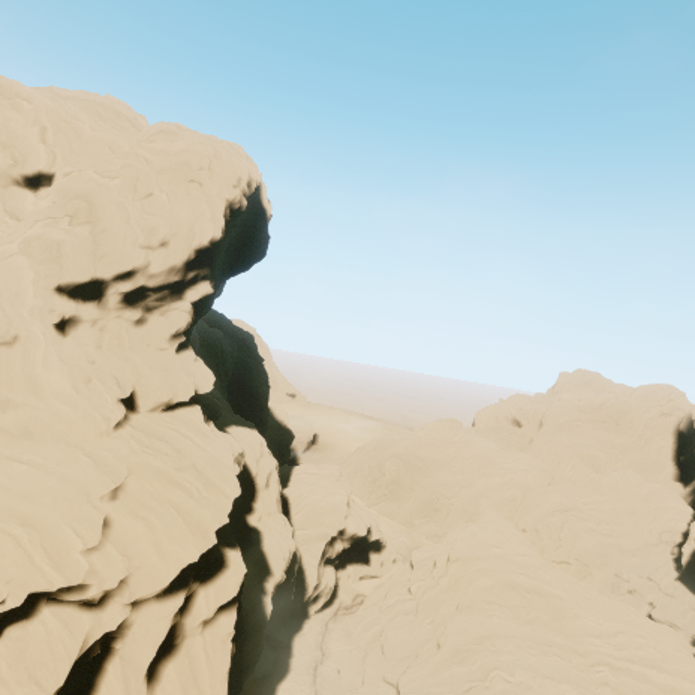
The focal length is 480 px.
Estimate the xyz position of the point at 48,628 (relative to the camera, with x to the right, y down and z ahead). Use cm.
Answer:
(-1321, 1232, 2251)

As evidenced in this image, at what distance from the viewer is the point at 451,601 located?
139 ft

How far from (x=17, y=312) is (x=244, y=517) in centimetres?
2276

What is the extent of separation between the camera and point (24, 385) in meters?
28.9

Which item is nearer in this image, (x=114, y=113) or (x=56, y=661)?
(x=56, y=661)

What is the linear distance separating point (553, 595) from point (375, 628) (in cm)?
1630

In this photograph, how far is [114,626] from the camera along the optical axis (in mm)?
24552

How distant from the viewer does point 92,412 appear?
29346 millimetres

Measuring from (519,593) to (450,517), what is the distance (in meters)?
33.2

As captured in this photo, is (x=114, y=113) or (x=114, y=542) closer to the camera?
(x=114, y=542)

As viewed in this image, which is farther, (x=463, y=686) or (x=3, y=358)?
(x=463, y=686)

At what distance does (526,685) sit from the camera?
34134 mm

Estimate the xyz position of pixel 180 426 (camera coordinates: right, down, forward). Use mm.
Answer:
(-11067, 5077, 32591)

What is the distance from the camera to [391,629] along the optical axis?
43752 millimetres

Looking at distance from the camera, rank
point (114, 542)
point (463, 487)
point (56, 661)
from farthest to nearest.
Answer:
point (463, 487), point (114, 542), point (56, 661)

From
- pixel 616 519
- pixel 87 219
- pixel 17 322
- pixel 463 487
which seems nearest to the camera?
pixel 17 322

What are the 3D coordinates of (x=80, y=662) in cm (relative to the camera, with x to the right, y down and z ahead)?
(-1237, 1449, 2364)

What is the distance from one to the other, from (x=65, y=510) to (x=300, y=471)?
37065 mm

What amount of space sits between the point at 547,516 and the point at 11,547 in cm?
6291

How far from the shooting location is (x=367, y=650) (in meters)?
45.3

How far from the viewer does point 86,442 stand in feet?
93.0

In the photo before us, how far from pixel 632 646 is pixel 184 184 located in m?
48.7

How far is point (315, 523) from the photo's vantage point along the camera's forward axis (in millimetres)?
51765
